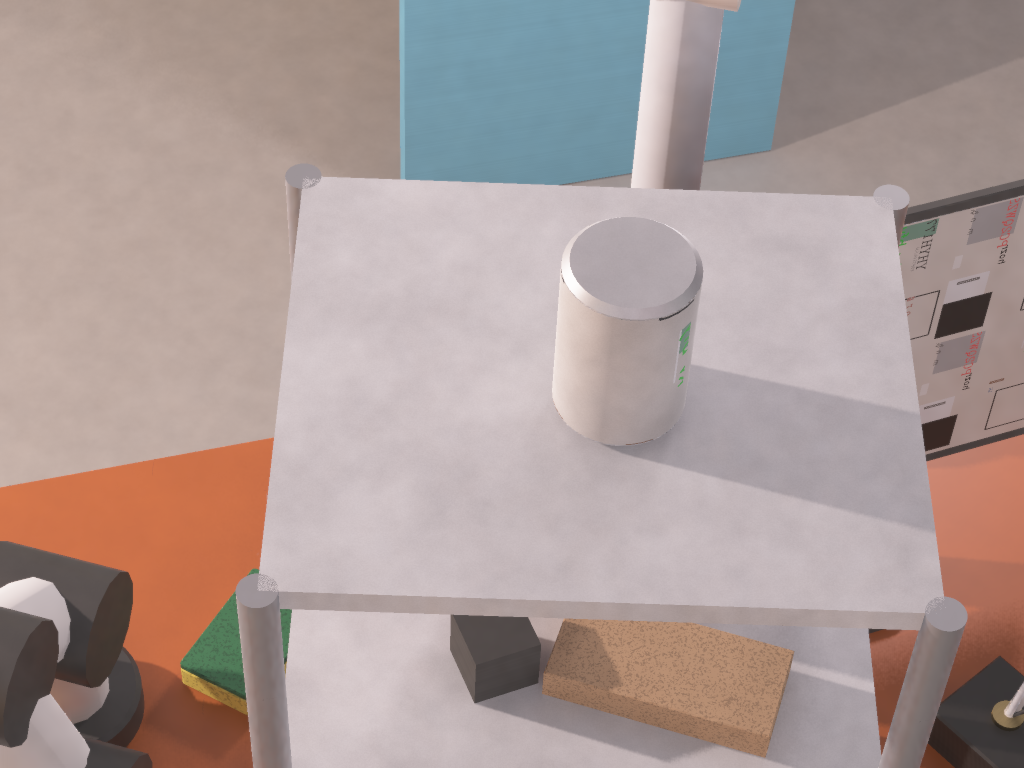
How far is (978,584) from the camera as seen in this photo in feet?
6.315

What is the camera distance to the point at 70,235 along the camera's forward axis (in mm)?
3398

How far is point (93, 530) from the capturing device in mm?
1931

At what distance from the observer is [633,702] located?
1334 millimetres

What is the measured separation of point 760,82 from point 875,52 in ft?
1.222

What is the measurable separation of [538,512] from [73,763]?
0.559 meters

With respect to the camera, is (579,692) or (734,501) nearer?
(734,501)

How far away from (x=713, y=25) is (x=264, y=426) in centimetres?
160.9

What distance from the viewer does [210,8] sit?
3750mm

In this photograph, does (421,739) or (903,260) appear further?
(903,260)

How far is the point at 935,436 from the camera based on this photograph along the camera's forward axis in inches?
72.85

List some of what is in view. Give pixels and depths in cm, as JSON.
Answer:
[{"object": "block", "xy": [495, 654], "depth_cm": 132.7}]

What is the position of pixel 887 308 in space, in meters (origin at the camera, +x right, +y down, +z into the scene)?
(0.217, -0.044, 1.309)

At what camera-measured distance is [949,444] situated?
1867mm

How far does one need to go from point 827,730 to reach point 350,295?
0.384 metres

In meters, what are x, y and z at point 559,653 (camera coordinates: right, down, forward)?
(0.028, 0.161, 1.350)

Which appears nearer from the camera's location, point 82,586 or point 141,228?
point 82,586

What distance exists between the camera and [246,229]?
134.57 inches
